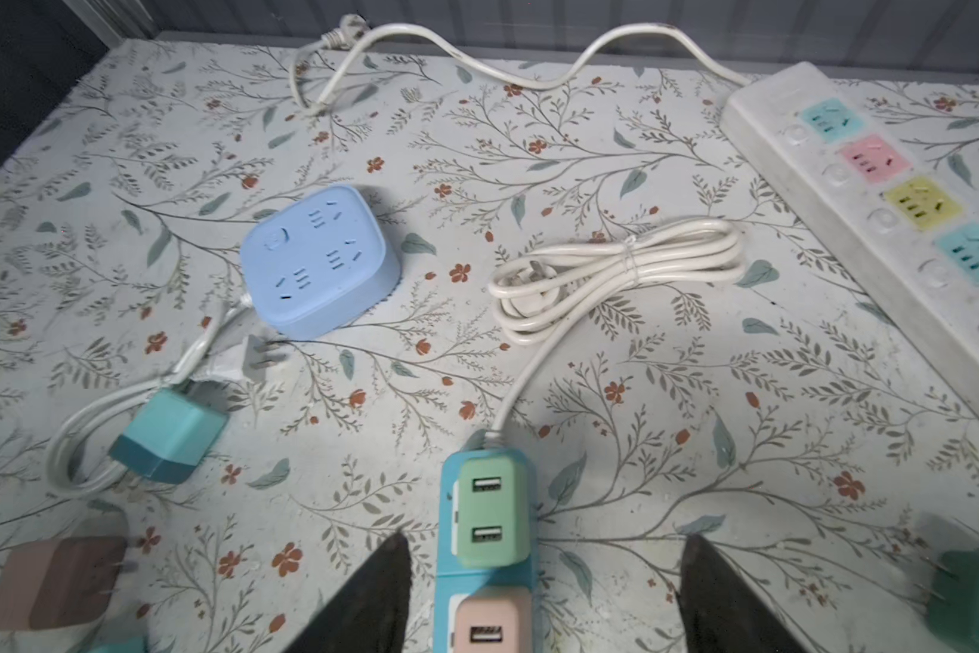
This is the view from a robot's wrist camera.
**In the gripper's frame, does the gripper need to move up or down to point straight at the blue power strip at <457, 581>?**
Down

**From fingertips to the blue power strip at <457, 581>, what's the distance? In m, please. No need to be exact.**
0.13 meters

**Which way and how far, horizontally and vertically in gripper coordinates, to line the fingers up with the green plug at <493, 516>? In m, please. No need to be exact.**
0.02 meters left / 0.05 meters down

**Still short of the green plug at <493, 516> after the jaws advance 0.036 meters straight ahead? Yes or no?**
Yes

